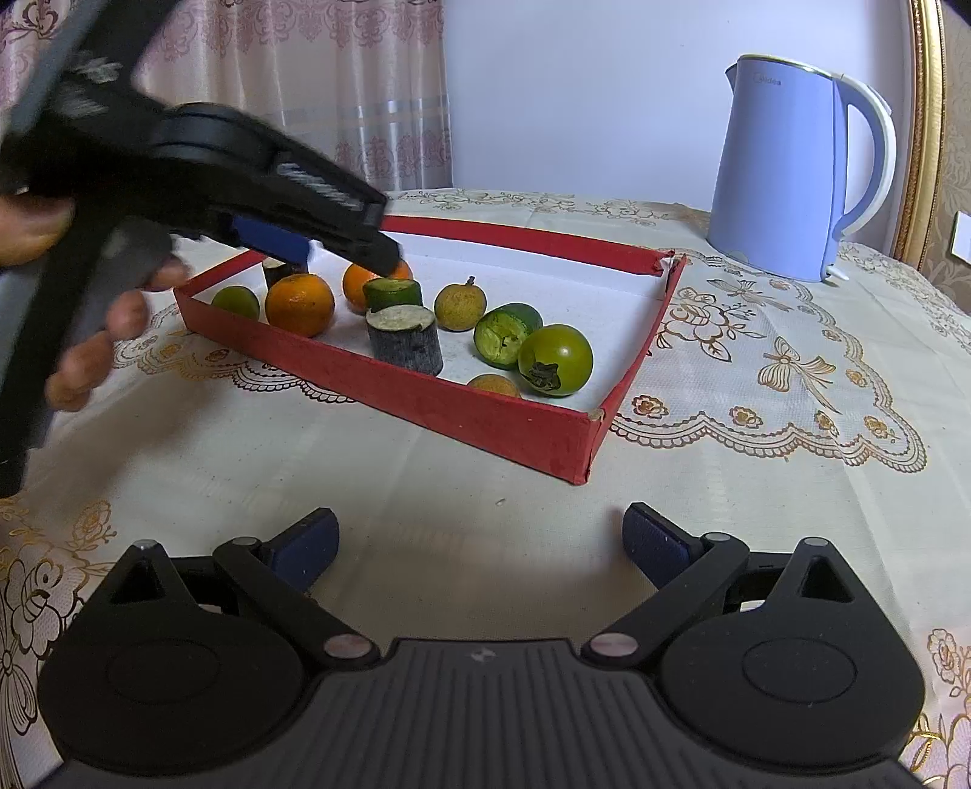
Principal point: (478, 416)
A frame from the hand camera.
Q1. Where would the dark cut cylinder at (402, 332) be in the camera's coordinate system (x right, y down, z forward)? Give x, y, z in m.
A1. (-0.037, -0.034, 0.208)

